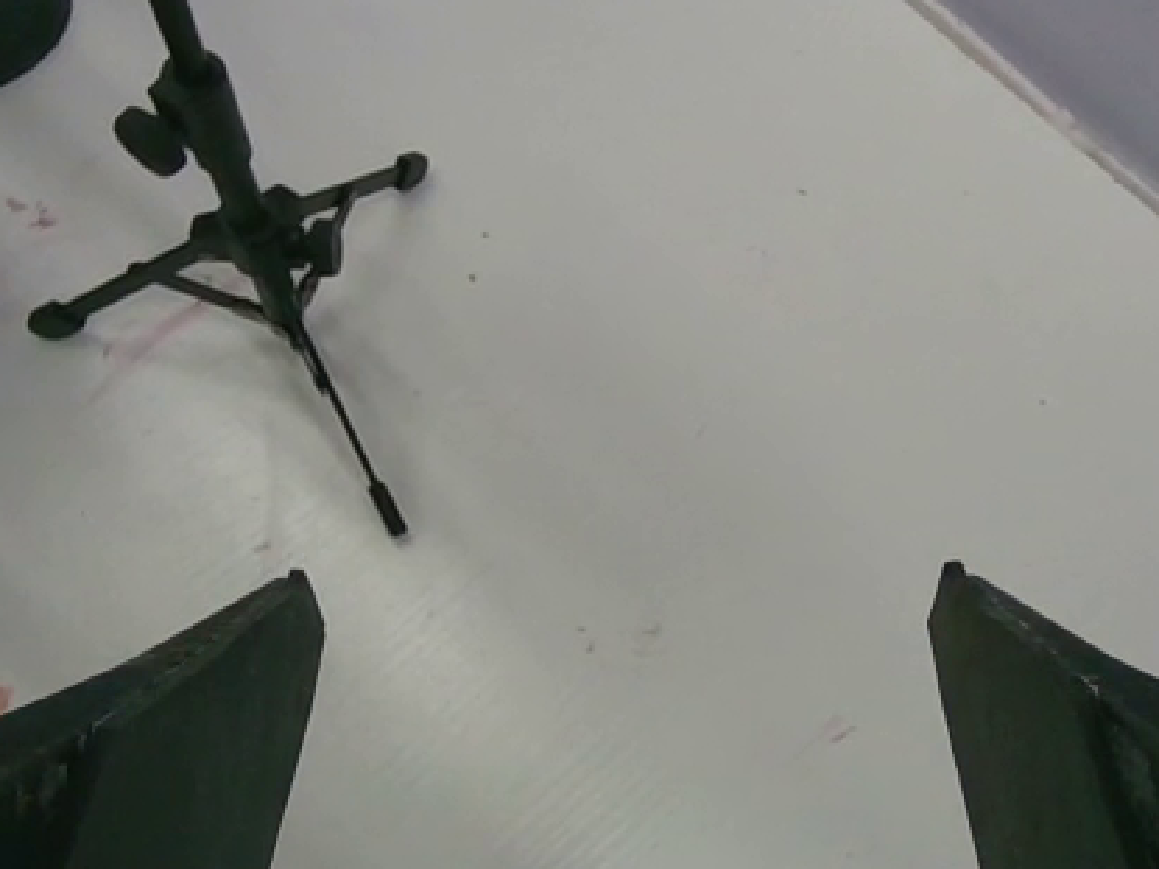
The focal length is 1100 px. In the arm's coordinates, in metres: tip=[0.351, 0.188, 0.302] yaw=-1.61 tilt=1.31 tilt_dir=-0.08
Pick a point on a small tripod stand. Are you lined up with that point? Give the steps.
Small tripod stand: at (230, 244)
Where the gripper would land, going straight down: (545, 836)
Offset right in the image ≈ -0.124 m
Offset up in the image ≈ 0.193 m
Image right, in the arm's axes = (cos(yaw), sin(yaw)) = (cos(-1.61), sin(-1.61)) = (-0.039, -0.999)
Image up, in the arm's axes = (-sin(yaw), cos(yaw)) = (0.999, -0.039)
Move = offset right * image right + offset up * image up = -0.124 * (-0.039, -0.999) + 0.193 * (0.999, -0.039) = (0.198, 0.116) m
Target = tip + move = (0.351, 0.188) + (0.198, 0.116) = (0.549, 0.304) m
Length of the move = sqrt(0.198^2 + 0.116^2) = 0.229 m
Lined up (within 0.02 m)? 0.229 >= 0.02, so no
